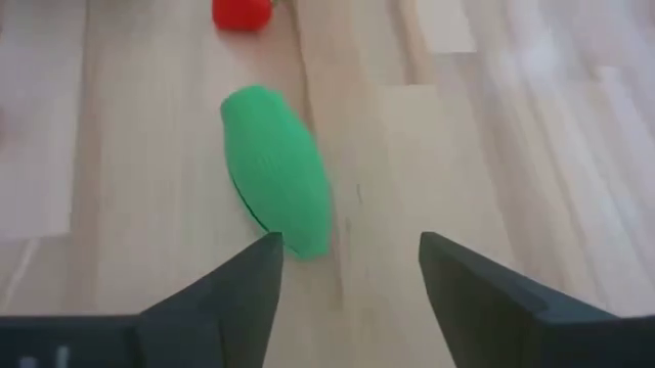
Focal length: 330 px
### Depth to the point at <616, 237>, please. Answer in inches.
Around 9 in

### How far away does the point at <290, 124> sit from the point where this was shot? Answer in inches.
Around 7 in

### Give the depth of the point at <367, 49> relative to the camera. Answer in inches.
Around 9 in

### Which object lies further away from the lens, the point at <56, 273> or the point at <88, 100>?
The point at <88, 100>

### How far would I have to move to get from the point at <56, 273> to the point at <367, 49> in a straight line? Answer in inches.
Around 9 in

